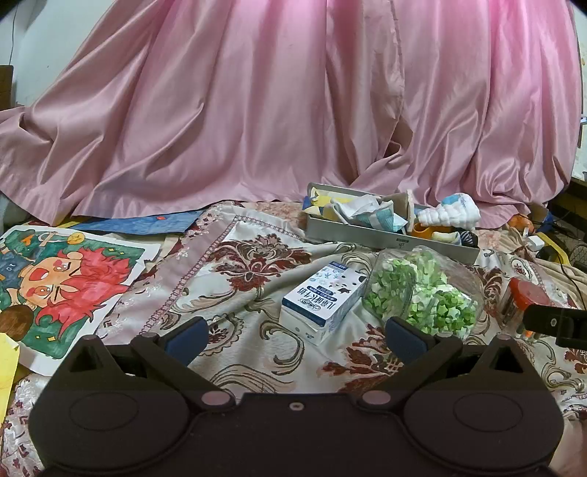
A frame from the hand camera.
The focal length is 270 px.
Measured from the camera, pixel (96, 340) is 0.08 meters away.
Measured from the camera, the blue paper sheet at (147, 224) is 0.42 meters away.
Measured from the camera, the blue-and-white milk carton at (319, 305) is 0.27 meters away.
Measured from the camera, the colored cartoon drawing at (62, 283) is 0.25 meters away.
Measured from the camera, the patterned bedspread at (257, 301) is 0.29 meters away.
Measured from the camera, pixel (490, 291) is 0.39 meters away.
